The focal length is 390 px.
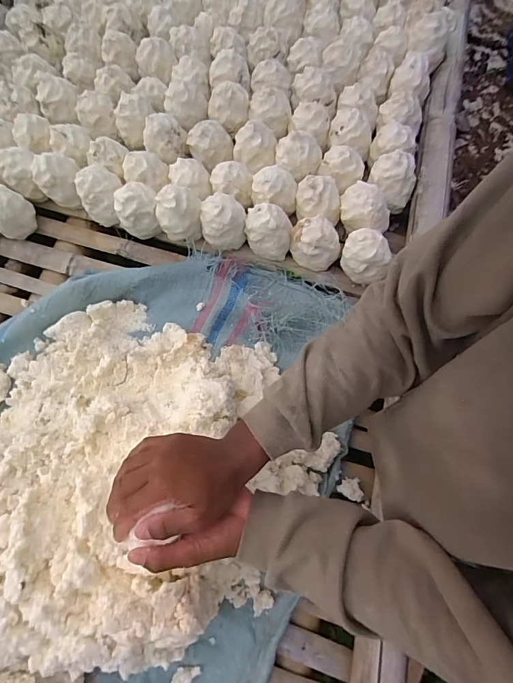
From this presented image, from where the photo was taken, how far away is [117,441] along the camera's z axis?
608mm

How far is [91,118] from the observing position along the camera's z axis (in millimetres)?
779

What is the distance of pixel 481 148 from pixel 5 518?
2.047m

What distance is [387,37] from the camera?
822 millimetres

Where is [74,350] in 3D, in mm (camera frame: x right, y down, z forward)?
(-321, 15, 682)

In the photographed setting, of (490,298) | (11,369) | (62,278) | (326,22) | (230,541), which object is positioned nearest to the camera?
(490,298)

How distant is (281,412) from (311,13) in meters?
0.923

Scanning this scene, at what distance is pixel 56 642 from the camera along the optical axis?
47.1cm

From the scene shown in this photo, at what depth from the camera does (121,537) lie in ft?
1.273

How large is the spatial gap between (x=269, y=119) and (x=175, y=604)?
820mm

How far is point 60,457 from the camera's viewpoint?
1.963 ft

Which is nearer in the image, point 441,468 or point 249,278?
point 441,468

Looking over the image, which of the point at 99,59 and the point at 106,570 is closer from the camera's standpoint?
the point at 106,570

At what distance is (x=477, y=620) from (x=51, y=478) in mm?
551

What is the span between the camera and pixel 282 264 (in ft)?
2.501

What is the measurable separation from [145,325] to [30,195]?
35.7 cm

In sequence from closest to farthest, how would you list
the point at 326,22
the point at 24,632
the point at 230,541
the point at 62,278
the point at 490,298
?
the point at 490,298 → the point at 230,541 → the point at 24,632 → the point at 62,278 → the point at 326,22

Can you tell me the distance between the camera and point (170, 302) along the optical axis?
2.429 ft

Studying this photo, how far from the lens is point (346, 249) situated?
0.705 metres

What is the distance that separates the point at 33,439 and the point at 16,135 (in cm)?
59.9

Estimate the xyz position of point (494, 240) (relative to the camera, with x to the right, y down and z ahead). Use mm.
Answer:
(177, -75, 288)

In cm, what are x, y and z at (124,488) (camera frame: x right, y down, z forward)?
(-13.3, 14.8, 39.0)
